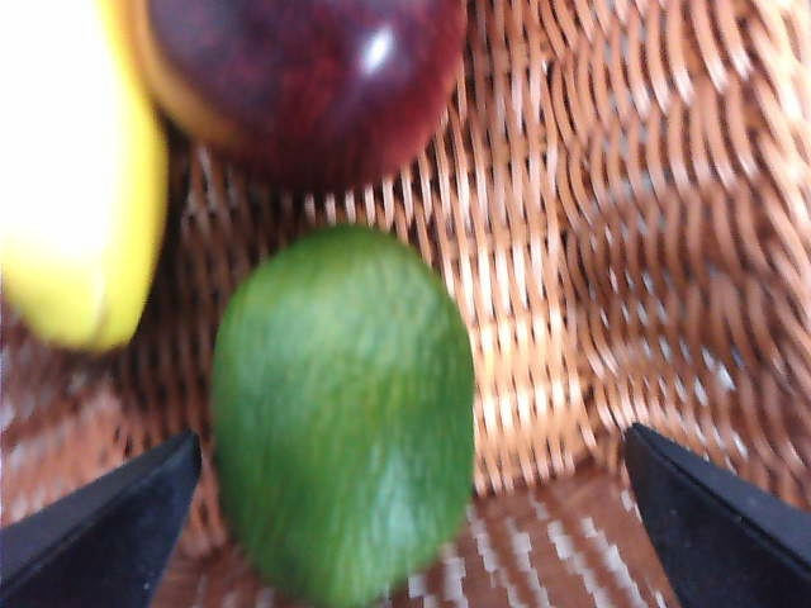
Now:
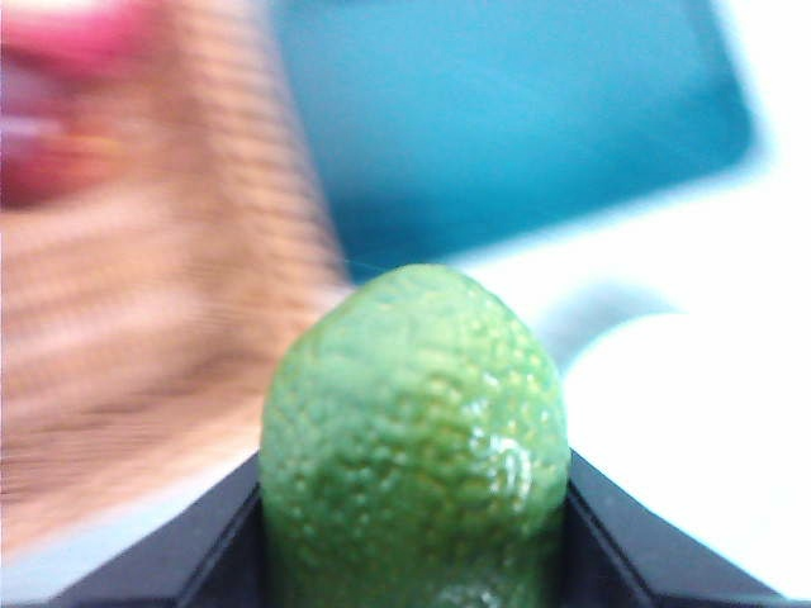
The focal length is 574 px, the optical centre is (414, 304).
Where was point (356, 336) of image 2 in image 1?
moved
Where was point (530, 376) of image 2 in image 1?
moved
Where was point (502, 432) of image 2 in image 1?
moved
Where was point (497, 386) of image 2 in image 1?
moved
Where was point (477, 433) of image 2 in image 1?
moved
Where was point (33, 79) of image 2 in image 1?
out of view
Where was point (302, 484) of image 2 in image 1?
moved
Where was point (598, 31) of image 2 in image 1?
out of view
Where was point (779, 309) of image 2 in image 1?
out of view
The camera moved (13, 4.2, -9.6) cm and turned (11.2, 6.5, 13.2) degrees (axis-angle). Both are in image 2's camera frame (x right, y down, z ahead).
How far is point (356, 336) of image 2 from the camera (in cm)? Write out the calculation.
In image 1: it moved, so can't triangulate
Depth ≈ 8.8 cm
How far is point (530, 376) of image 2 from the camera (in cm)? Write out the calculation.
In image 1: it moved, so can't triangulate
Depth ≈ 8.9 cm
